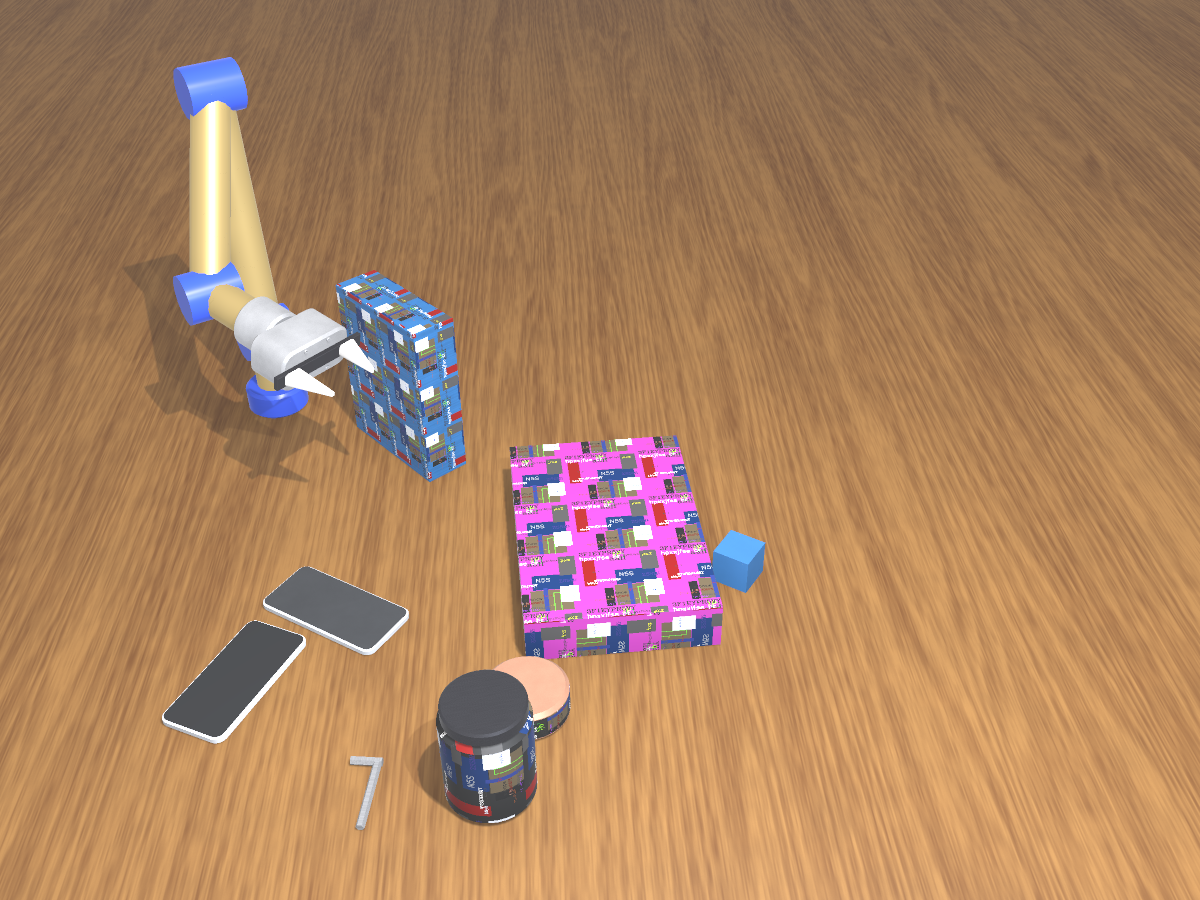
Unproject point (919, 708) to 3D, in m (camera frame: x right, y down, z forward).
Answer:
(0.314, 0.254, 1.212)

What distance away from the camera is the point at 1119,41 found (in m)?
2.82

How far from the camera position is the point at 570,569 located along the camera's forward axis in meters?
1.30

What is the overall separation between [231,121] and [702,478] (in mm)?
698

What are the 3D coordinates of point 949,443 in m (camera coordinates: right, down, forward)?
(0.444, -0.008, 1.567)

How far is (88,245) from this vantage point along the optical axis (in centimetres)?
203.5

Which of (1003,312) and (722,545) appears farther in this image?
(1003,312)

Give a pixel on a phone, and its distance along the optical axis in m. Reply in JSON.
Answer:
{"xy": [336, 610], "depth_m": 1.319}

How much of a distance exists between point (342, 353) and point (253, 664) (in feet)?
1.17

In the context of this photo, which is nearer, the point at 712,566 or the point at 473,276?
the point at 712,566

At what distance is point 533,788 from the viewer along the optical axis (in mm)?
1116

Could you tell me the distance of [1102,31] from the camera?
2.88 metres

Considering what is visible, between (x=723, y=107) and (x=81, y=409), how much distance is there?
1.43m

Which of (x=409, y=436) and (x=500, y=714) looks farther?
(x=409, y=436)

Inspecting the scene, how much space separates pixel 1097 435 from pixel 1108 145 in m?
0.99

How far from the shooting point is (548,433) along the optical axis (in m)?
1.59

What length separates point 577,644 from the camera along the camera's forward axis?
126.1 cm

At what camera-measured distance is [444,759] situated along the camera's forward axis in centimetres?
107.7
